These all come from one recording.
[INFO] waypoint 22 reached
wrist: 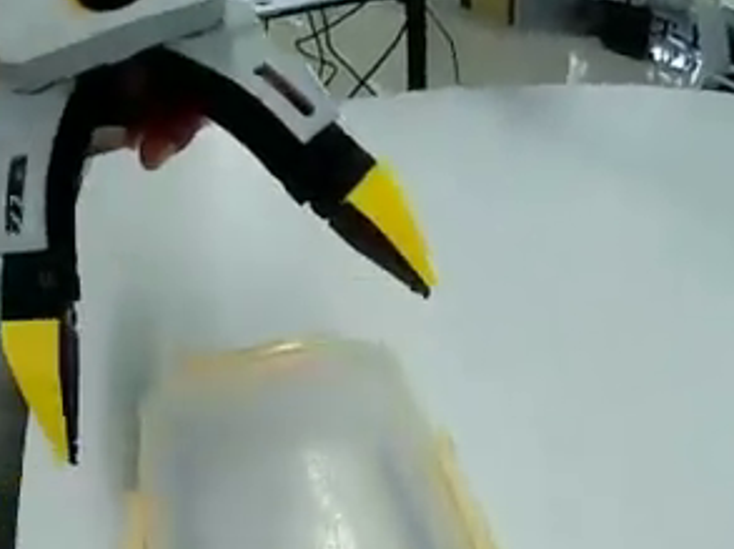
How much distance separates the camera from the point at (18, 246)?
5.6 inches
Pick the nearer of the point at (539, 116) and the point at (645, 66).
the point at (539, 116)
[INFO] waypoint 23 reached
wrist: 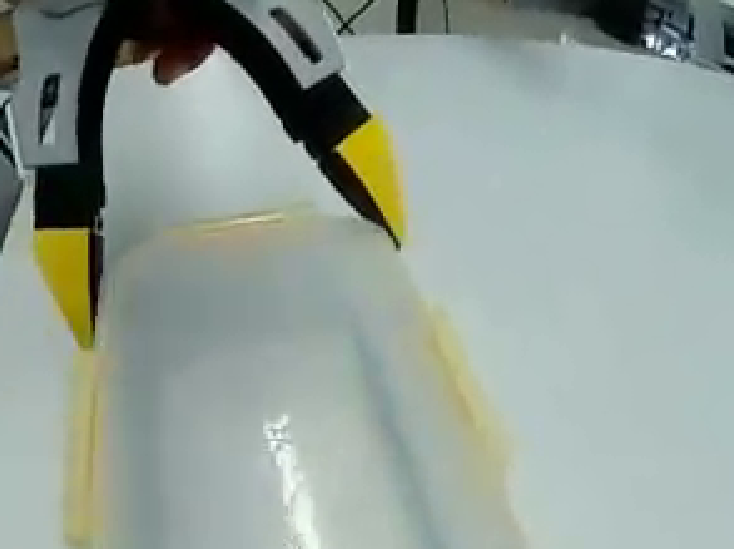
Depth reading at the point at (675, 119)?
21.1 inches
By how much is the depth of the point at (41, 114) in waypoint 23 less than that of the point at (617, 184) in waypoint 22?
12.7 inches
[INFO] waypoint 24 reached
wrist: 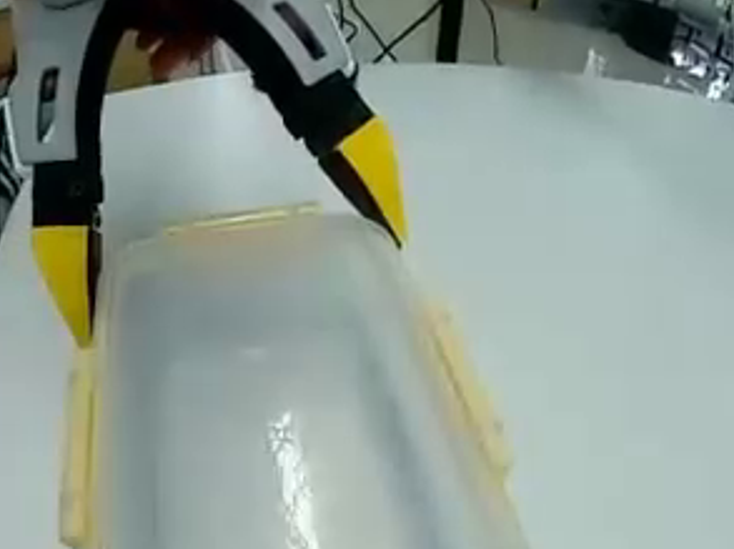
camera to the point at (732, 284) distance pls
12.6 inches
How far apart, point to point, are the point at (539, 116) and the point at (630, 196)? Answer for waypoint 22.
7.5 inches
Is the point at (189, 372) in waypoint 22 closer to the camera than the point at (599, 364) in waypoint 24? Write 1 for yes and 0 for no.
0
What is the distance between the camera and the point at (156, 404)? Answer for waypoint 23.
6.7 inches
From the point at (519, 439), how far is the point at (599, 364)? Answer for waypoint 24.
2.8 inches
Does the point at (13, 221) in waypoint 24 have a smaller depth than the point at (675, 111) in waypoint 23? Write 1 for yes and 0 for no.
1
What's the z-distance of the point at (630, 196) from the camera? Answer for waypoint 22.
18.1 inches
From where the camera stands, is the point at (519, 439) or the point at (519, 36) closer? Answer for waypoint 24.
the point at (519, 439)
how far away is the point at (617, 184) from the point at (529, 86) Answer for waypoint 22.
11.1 inches
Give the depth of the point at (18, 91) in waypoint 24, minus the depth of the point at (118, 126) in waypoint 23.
-10.8 inches
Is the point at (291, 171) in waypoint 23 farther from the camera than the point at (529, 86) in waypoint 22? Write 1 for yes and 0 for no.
0
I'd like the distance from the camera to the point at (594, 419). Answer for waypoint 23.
8.9 inches
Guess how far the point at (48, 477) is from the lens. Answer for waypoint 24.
7.2 inches
